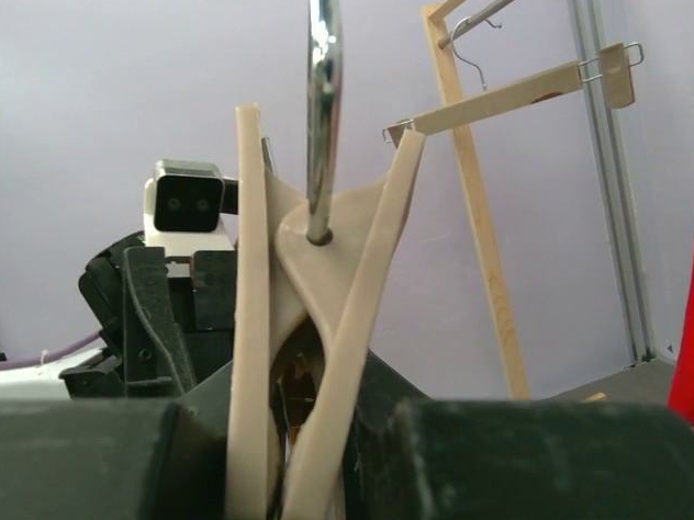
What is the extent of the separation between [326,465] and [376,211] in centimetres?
4.6

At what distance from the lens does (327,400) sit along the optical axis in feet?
0.226

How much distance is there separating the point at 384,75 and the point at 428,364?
0.476m

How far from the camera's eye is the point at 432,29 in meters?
0.581

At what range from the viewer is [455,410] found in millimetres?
34

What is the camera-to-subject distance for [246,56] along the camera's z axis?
691 mm

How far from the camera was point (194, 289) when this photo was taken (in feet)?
0.908

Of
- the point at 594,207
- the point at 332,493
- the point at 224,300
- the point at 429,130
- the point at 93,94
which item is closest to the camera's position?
the point at 332,493

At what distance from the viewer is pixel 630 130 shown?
0.778m

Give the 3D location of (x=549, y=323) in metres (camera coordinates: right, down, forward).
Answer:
(0.352, 0.111, 0.848)

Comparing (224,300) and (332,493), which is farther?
(224,300)

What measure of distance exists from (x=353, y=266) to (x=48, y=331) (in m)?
0.770

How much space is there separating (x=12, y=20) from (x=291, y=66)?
1.283 feet

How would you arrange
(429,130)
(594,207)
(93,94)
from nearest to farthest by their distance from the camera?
(429,130)
(93,94)
(594,207)

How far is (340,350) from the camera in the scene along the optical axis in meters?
0.073

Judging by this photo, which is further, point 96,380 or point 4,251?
point 4,251

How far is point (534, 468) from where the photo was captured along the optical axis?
3.2cm

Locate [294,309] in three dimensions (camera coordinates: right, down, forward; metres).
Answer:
(-0.009, 0.009, 0.081)

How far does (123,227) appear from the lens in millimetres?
692

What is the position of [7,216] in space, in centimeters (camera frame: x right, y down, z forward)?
(-49.7, -6.4, 65.9)

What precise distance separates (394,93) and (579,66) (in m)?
0.305

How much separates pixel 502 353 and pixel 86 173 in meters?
0.648

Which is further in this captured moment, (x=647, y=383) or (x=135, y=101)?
(x=647, y=383)
